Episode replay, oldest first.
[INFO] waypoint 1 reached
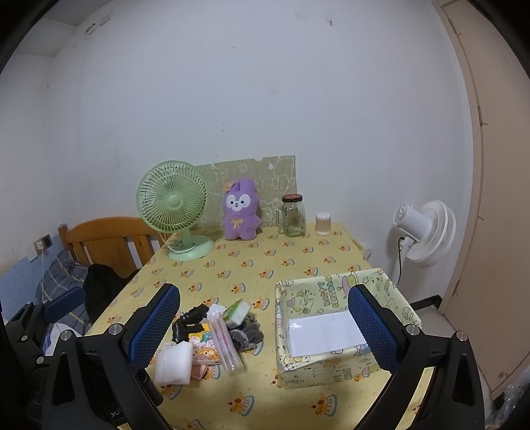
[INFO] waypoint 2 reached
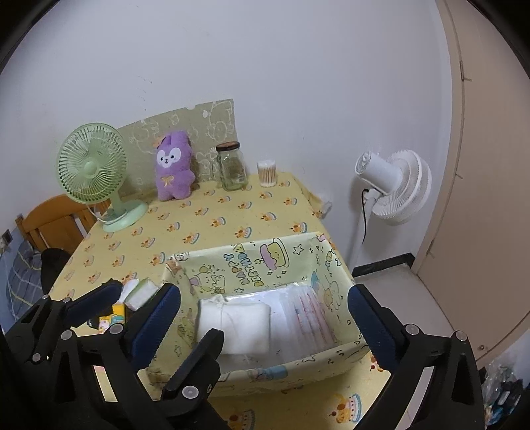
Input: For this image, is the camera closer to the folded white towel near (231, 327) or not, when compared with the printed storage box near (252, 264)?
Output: Yes
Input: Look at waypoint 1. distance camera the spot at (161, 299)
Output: 0.089 meters
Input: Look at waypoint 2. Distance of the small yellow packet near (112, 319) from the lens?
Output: 0.217 meters
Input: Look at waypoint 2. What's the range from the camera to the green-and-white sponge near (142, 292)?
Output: 0.240 meters
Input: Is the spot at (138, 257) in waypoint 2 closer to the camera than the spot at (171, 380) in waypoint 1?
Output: No
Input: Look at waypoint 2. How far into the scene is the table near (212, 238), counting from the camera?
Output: 0.420 meters
